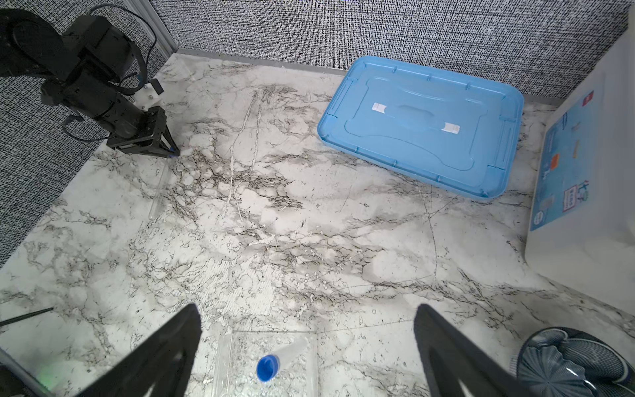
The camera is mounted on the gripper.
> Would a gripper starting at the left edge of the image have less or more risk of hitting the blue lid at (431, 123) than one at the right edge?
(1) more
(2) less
2
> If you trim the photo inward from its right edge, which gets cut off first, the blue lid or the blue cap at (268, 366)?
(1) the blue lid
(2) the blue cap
1
